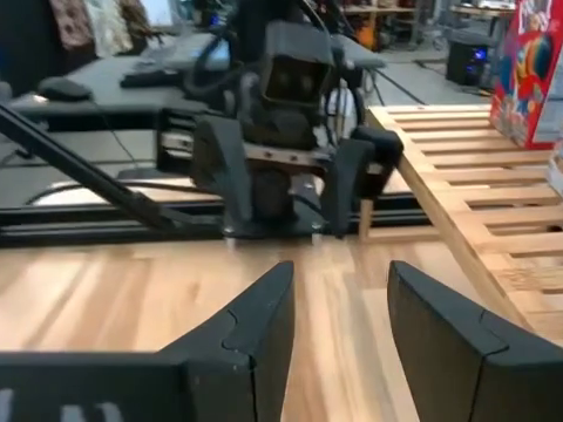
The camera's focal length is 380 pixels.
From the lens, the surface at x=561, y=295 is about 16.2 cm away.
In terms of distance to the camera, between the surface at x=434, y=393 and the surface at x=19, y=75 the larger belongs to the surface at x=19, y=75.
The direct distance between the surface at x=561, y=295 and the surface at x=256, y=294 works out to 15.7 cm.
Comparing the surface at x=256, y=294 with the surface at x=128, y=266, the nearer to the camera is the surface at x=256, y=294.
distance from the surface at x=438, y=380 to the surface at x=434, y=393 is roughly 0.3 cm
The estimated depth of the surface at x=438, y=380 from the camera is 7.0 cm.
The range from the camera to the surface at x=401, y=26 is 483.7 cm.
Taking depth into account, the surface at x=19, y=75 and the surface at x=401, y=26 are 426.4 cm apart.
